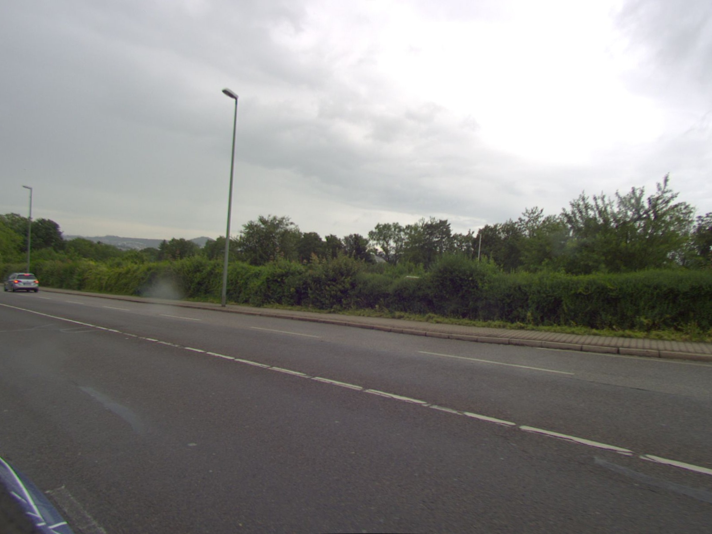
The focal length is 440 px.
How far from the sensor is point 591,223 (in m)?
15.9

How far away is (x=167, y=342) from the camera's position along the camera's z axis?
9869 millimetres

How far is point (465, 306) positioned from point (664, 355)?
638 centimetres

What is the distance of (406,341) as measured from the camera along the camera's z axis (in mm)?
11508

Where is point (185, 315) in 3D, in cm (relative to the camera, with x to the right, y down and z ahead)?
(-710, 197, 1885)

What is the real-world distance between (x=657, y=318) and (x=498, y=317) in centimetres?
437

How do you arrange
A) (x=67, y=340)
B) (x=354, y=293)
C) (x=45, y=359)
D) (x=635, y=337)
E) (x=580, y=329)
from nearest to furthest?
1. (x=45, y=359)
2. (x=67, y=340)
3. (x=635, y=337)
4. (x=580, y=329)
5. (x=354, y=293)

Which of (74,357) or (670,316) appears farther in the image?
(670,316)

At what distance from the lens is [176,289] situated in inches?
1083

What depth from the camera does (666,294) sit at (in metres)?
11.5

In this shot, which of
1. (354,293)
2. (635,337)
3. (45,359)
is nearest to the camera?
(45,359)

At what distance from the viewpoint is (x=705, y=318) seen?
1115cm

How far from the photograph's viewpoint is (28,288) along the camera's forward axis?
37036 millimetres

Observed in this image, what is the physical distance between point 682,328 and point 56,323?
58.3 ft

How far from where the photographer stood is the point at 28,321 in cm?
1482

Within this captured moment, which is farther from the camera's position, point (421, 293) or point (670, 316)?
point (421, 293)

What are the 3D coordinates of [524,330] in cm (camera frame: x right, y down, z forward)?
(503, 184, 1304)

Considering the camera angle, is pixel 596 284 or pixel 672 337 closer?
pixel 672 337

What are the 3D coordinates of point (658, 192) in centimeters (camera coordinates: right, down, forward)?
(1090, -263, 1557)

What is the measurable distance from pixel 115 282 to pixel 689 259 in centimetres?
3610

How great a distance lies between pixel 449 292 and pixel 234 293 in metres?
13.0

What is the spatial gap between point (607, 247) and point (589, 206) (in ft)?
7.77

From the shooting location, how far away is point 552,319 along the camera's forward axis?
1343 centimetres
